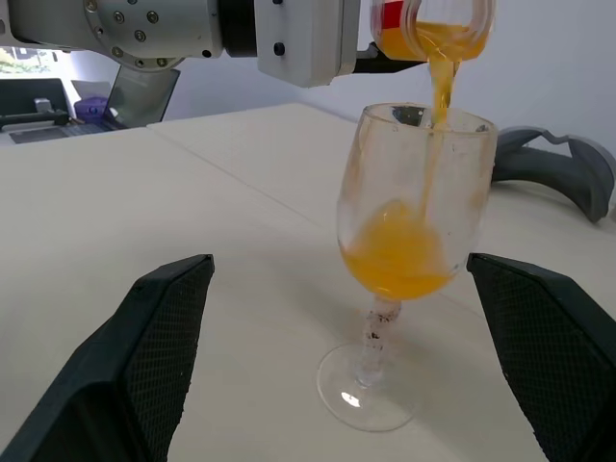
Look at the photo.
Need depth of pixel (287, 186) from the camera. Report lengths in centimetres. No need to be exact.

52 cm

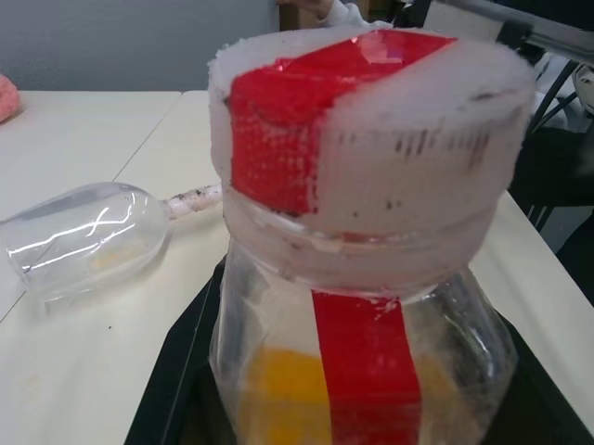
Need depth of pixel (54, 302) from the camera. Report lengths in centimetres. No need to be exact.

25 cm

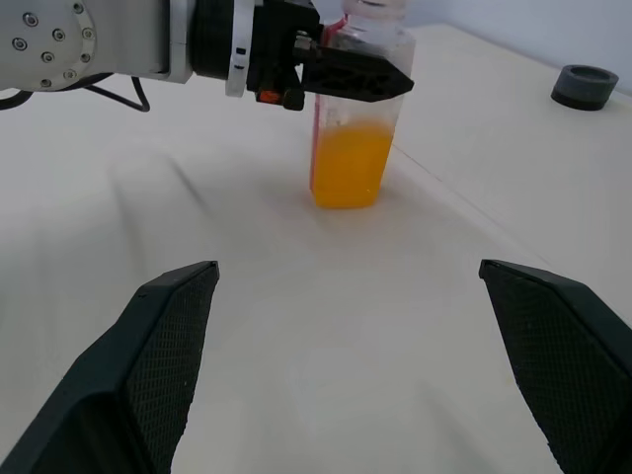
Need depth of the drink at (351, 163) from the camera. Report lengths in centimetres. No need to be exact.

29 cm

